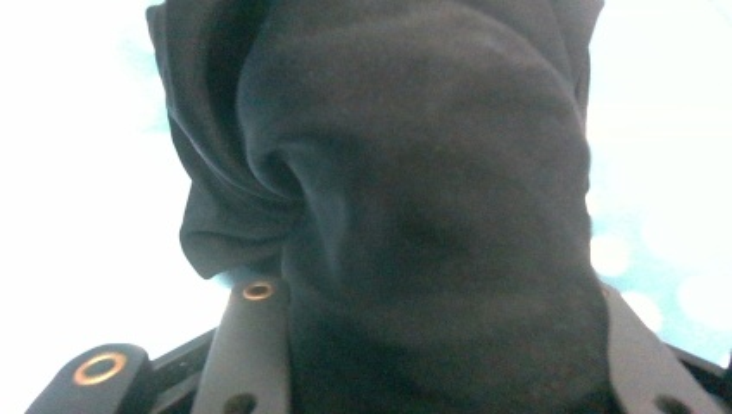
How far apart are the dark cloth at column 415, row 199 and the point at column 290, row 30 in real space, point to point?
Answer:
About 0.038 m.
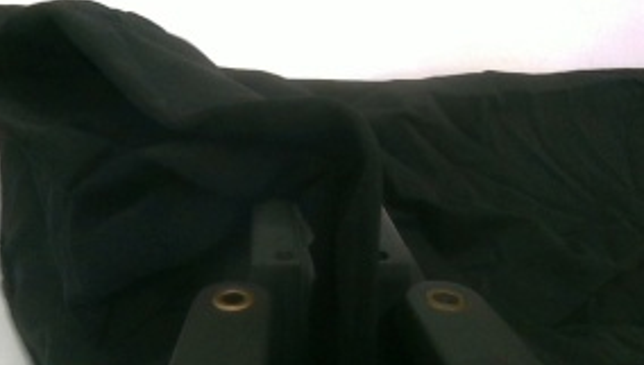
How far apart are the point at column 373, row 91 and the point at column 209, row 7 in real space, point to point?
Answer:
About 0.082 m.
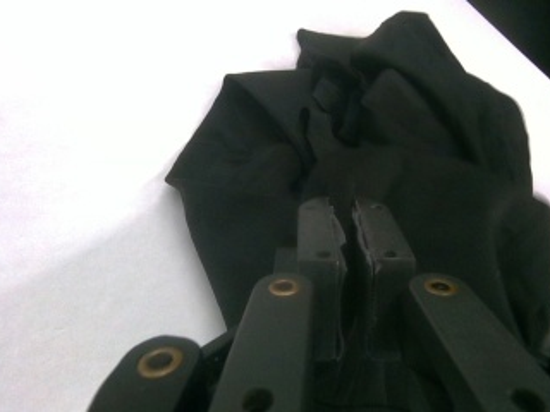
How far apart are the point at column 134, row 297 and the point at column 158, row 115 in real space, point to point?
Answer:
About 0.084 m.
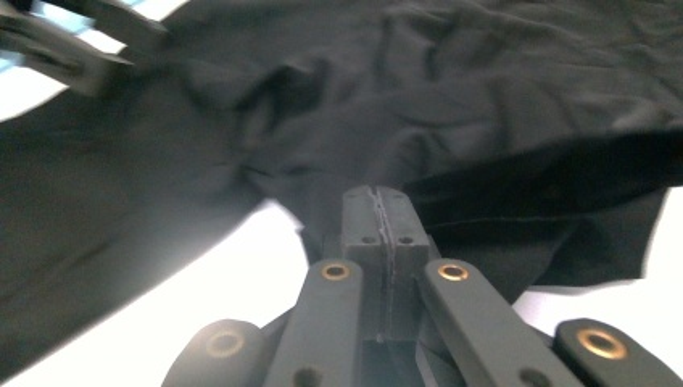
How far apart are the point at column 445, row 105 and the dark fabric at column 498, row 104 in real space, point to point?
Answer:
About 0.026 m.
